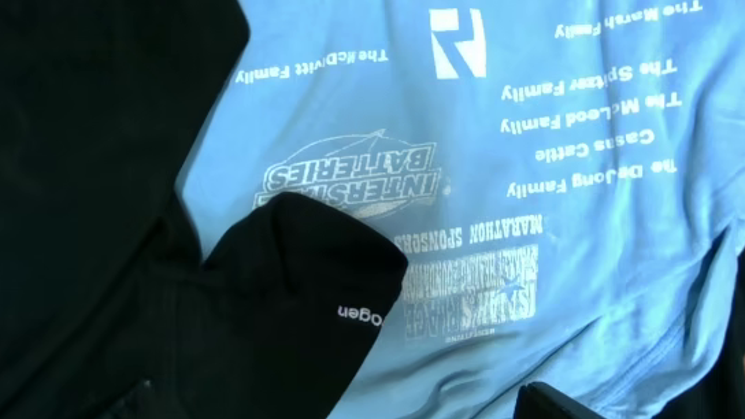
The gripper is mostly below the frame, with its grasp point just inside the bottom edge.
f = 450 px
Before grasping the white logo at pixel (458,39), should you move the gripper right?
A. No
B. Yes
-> B.
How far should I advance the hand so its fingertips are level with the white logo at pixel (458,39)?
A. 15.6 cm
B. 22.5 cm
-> B.
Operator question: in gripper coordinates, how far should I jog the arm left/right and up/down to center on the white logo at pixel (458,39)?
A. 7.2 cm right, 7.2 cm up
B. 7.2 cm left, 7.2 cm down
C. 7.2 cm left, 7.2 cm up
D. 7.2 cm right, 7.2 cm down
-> A.
